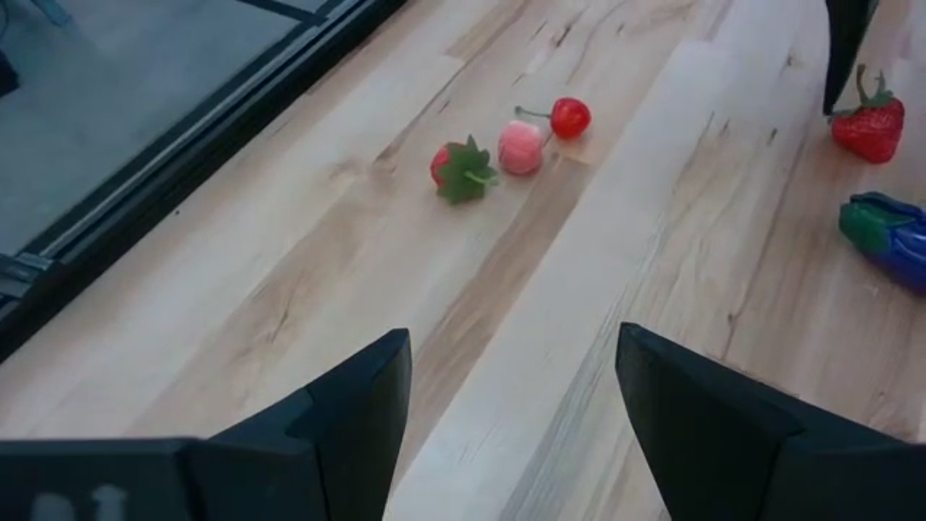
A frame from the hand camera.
the strawberry at (865, 128) distance to camera (cm): 25.9
TCP correction for the strawberry at (865, 128) (cm): right by 21.1 / up by 3.9
